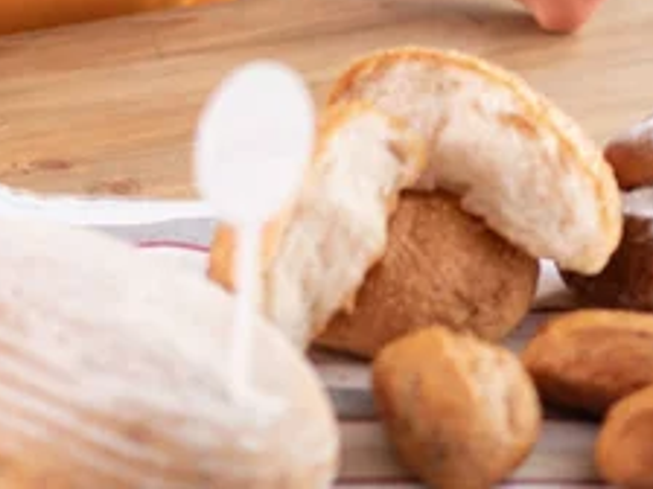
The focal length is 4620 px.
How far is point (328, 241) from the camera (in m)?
1.66
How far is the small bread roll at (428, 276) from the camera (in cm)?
168.4
